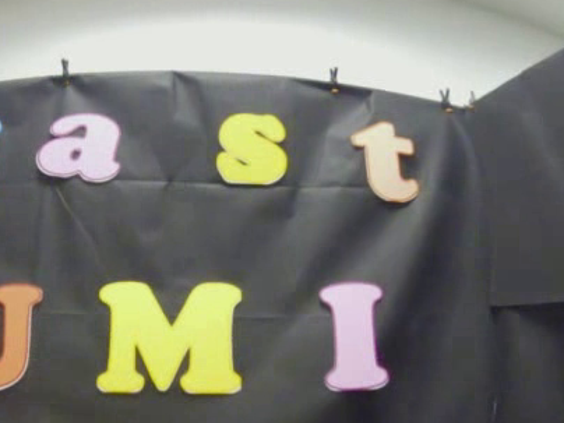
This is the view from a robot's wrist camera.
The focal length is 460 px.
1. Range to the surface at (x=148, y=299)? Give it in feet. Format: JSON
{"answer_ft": 3.4}
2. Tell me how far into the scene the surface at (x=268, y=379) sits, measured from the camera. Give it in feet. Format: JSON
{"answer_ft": 3.4}
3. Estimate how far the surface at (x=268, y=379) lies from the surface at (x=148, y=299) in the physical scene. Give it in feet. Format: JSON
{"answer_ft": 1.2}
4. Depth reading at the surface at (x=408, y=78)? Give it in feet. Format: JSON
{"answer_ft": 5.6}
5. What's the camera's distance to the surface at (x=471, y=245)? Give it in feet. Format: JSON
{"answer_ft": 4.3}
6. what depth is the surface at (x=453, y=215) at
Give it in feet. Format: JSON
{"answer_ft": 4.5}
